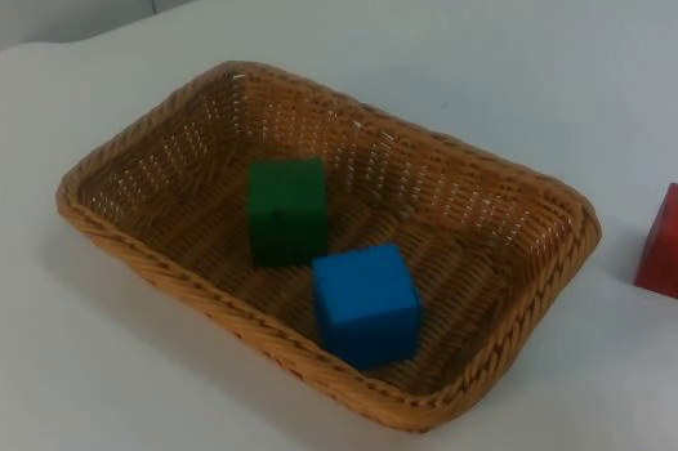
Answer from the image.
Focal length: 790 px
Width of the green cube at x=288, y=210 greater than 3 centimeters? Yes
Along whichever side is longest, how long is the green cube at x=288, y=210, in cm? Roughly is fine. 7 centimeters
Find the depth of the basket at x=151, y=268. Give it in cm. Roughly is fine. 45 centimeters
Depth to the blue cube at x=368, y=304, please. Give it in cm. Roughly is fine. 43 centimeters
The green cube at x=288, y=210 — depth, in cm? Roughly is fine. 48 centimeters
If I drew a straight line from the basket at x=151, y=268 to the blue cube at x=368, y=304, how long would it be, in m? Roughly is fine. 0.13 meters
